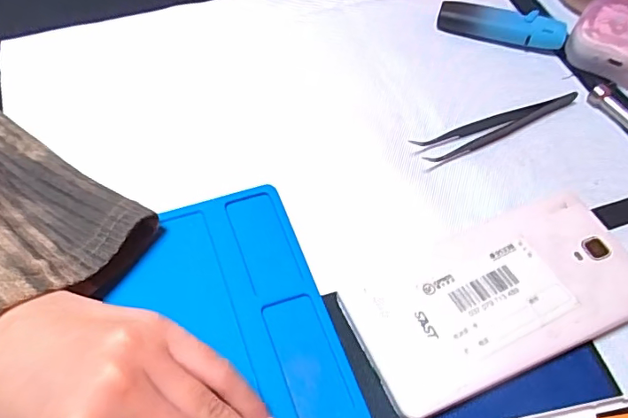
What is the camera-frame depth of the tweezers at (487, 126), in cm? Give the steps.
Edges: (412, 145), (578, 93)
Real size across the line of sight ≈ 10.3 cm
Size in pixels = sqrt((578 - 412)^2 + (145 - 93)^2) = 174 px
Focal length ≈ 510 px
Distance = focal length * real size / size in pixels = 510 * 10.3 / 174 = 30.2 cm
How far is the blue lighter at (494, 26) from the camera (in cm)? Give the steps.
Edges: (438, 14), (568, 35)
Real size across the line of sight ≈ 8.9 cm
Size in pixels = sqrt((568 - 438)^2 + (35 - 14)^2) = 132 px
Distance = focal length * real size / size in pixels = 510 * 8.9 / 132 = 34.4 cm
